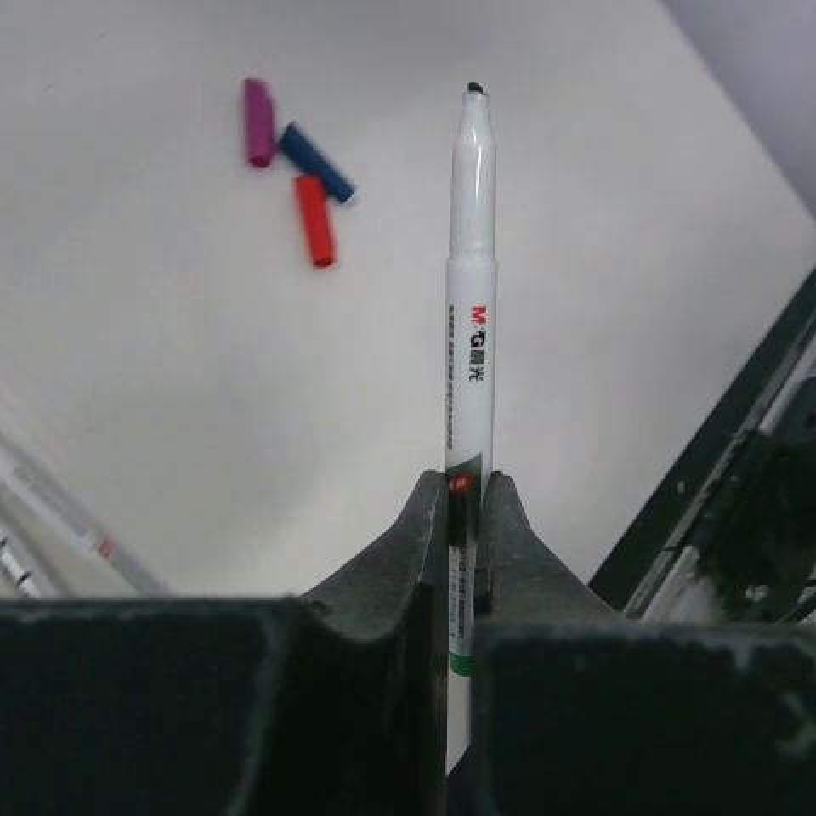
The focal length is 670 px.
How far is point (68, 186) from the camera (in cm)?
25.7
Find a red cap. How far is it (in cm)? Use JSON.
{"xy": [315, 221], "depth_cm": 30.1}
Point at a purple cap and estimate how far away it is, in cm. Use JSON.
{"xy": [259, 123], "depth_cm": 30.1}
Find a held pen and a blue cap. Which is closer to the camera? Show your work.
Held pen: at (471, 289), depth: about 12.4 cm
Blue cap: at (320, 162), depth: about 31.1 cm
Comparison: 12.4 < 31.1
Closer: held pen
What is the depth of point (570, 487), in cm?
34.6
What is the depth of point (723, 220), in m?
0.498
